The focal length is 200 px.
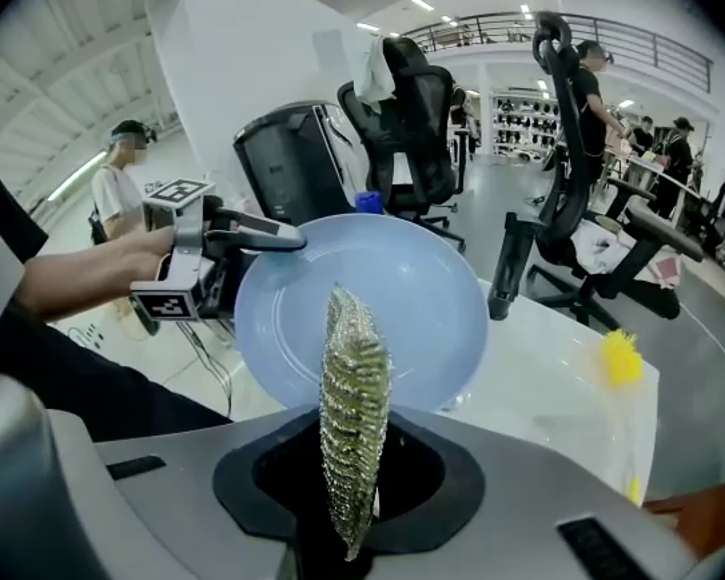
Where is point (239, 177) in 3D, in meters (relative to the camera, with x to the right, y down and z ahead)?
(-0.897, -0.856, 1.261)

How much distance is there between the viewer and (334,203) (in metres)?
1.368

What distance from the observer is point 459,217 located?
5.541ft

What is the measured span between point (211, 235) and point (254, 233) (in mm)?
45

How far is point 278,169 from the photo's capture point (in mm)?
1122

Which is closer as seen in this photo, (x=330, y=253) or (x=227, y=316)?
(x=227, y=316)

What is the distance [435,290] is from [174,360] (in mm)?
2075

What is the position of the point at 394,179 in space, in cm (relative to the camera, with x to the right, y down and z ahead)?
(16.8, -57.2, 98.4)

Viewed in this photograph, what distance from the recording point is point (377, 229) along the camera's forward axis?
272mm

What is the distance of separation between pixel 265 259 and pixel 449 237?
4.247ft

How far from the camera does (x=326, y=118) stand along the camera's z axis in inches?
43.48

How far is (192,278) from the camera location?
0.143 m

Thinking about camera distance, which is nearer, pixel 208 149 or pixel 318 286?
pixel 318 286

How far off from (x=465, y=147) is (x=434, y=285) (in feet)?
3.991

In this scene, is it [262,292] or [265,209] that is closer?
[262,292]

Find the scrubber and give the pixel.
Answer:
(355, 406)

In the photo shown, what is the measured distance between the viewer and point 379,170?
1.032 meters

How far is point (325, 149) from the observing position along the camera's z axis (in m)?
1.175
